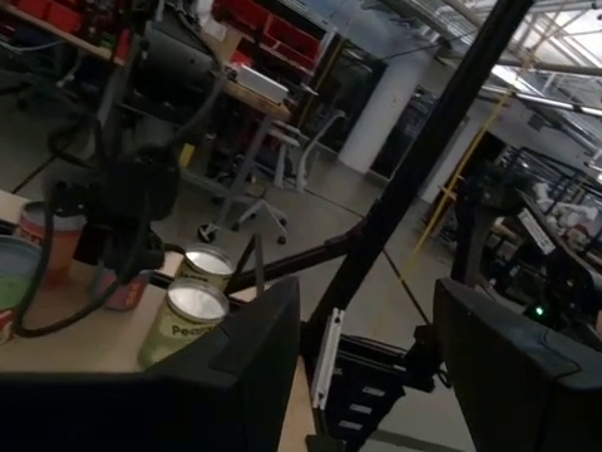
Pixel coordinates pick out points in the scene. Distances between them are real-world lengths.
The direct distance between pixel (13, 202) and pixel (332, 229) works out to 10.9ft.
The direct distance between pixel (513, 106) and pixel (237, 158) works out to 12.4ft.
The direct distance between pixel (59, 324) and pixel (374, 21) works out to 18.0ft.
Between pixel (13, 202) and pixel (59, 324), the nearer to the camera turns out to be pixel (59, 324).
